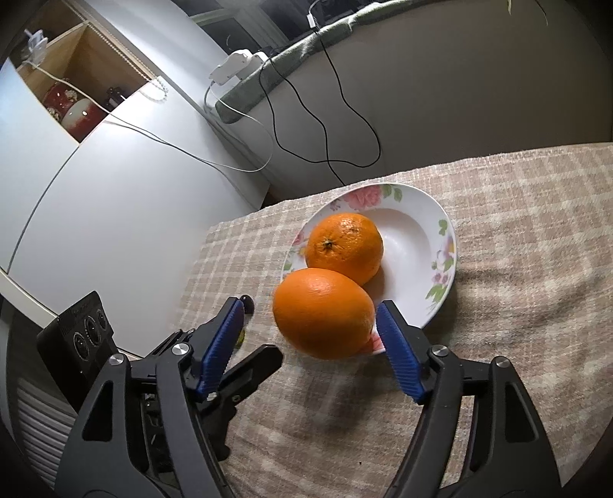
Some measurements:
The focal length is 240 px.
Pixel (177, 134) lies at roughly 498 millimetres from the camera.
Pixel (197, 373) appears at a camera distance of 66 millimetres.
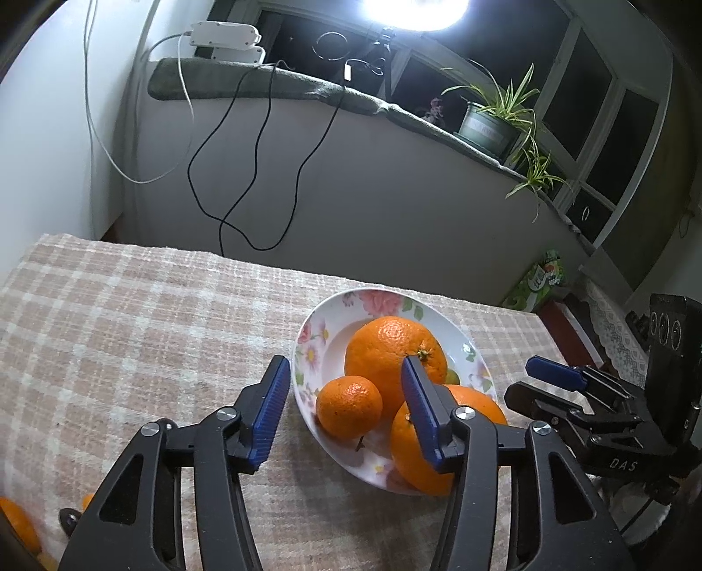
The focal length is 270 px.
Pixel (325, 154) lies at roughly 441 millimetres from the camera.
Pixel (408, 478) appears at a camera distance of 116 millimetres.
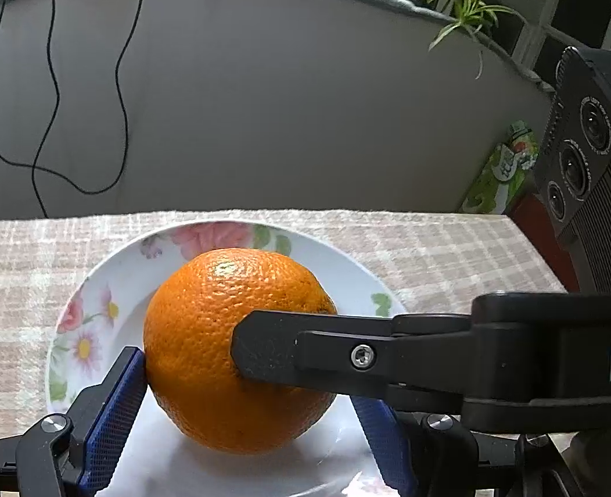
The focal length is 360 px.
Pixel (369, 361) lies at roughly 71 millimetres from the camera.
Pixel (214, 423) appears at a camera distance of 97 millimetres.
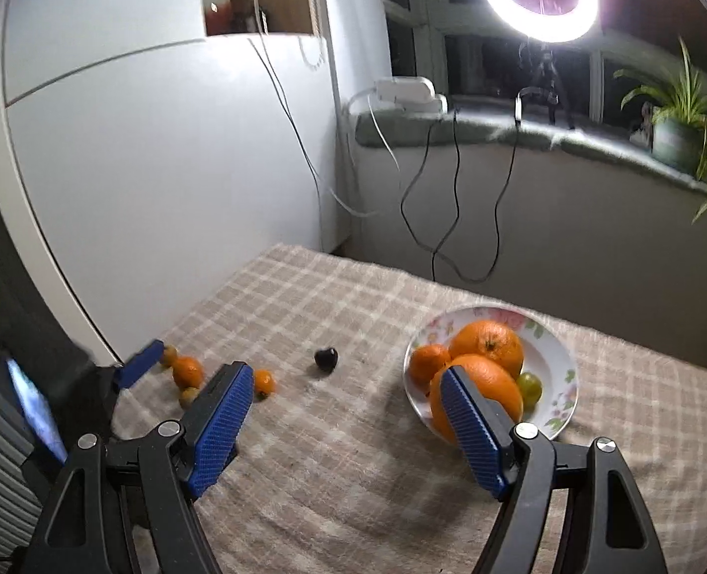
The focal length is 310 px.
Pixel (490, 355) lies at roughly 238 millimetres from the camera.
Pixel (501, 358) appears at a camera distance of 235 millimetres.
